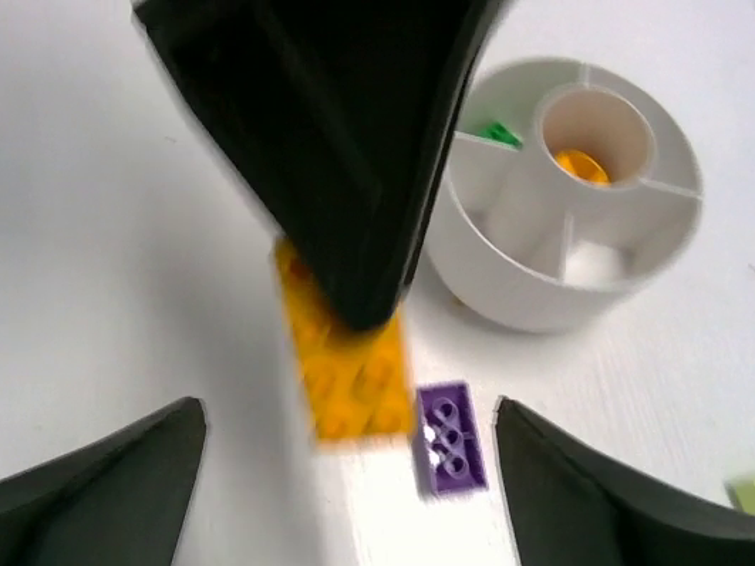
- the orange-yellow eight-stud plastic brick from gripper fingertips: 0.4 inches.
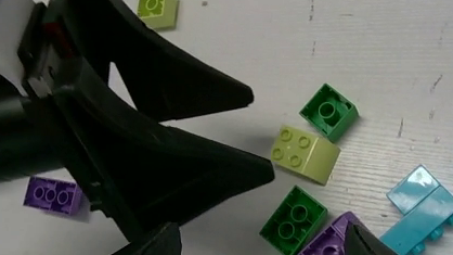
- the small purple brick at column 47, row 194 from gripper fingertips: 13.5 inches.
